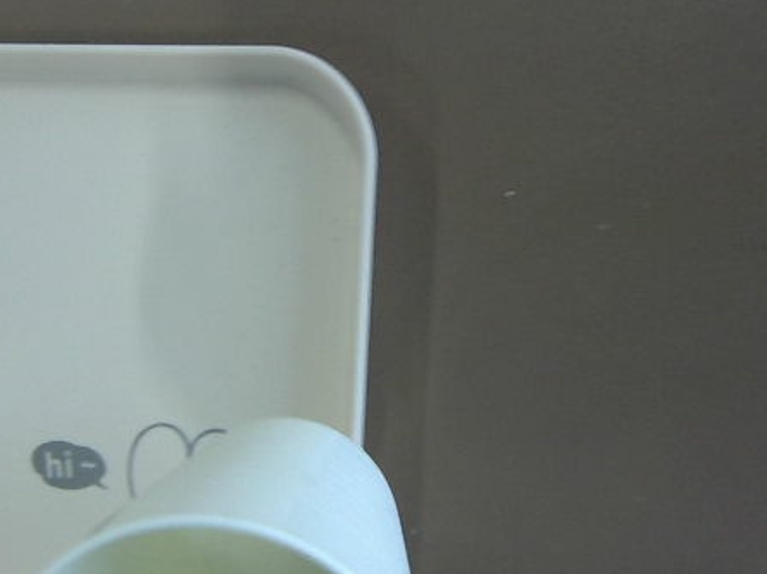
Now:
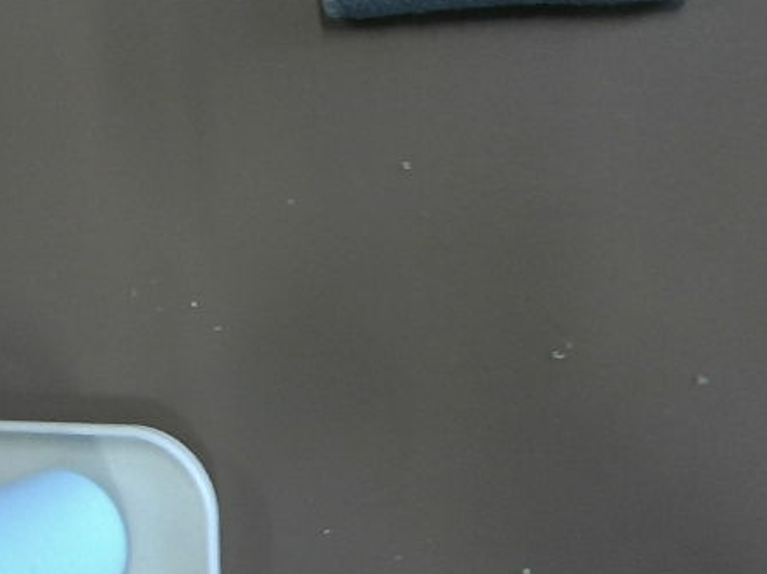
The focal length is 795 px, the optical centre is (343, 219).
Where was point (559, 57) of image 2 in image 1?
out of view
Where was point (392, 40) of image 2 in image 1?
out of view
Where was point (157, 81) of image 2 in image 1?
out of view
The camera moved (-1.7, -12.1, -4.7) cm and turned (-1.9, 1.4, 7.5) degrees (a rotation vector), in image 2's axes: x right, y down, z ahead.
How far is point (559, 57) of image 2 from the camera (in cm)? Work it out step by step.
In image 1: out of view, so can't triangulate
Depth ~ 28.1 cm
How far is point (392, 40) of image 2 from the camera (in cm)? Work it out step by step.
In image 1: out of view, so can't triangulate
Depth ~ 29.6 cm
